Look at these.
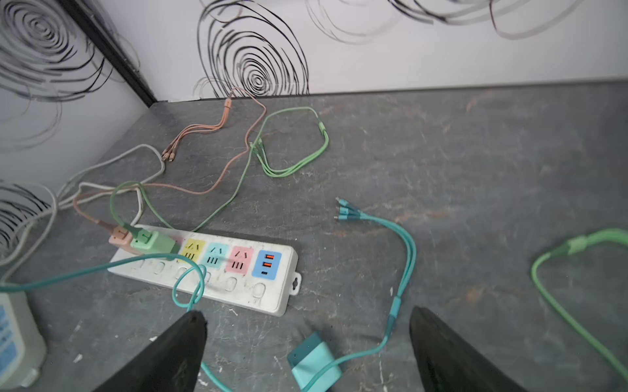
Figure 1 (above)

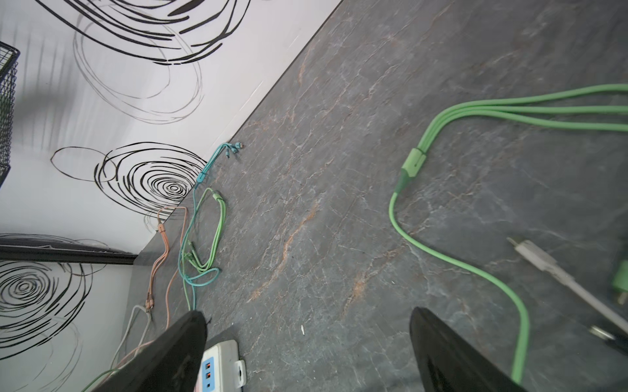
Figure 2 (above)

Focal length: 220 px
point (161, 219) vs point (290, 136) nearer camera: point (290, 136)
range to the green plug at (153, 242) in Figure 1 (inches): 12
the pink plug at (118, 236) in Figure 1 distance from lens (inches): 12
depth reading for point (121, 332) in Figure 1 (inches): 12
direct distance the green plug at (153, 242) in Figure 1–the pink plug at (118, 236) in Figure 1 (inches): 2
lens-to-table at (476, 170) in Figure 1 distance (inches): 13
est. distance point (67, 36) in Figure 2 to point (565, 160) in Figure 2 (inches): 24
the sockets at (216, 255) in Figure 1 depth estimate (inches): 12
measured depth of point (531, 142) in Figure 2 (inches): 6
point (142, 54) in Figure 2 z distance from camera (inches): 15
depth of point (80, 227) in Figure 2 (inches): 28
